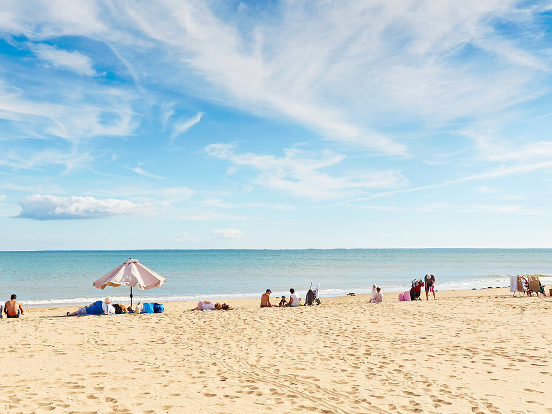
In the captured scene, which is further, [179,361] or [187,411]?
[179,361]

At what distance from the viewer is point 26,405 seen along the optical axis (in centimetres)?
594

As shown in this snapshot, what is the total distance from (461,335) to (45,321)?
1347cm

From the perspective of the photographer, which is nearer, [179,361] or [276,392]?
[276,392]

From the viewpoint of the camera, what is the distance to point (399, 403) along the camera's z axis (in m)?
5.94

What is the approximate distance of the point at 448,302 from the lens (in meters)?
17.6

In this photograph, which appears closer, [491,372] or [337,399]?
[337,399]

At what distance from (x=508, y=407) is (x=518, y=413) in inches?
9.5

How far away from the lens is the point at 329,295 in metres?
27.9

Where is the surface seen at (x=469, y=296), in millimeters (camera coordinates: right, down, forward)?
(11843, 5523, 23136)

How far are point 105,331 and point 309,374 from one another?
7305mm

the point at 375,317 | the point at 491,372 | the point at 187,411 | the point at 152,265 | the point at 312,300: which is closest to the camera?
the point at 187,411

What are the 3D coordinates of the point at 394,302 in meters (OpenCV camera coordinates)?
(5.78, 4.68, 18.50)

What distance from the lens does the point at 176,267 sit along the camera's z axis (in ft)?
206

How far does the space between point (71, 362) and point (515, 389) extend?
8864 millimetres

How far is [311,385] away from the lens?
22.3 feet

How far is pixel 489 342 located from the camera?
955 cm

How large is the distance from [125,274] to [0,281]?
31.2 metres

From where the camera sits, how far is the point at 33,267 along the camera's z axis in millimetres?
60364

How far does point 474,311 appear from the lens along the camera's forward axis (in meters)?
14.3

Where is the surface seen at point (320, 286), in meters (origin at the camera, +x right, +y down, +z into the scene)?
(4.07, 7.25, 34.32)

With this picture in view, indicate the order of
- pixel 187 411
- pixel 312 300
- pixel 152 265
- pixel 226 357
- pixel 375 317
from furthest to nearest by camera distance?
pixel 152 265 > pixel 312 300 > pixel 375 317 > pixel 226 357 > pixel 187 411

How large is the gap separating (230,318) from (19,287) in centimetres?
2803
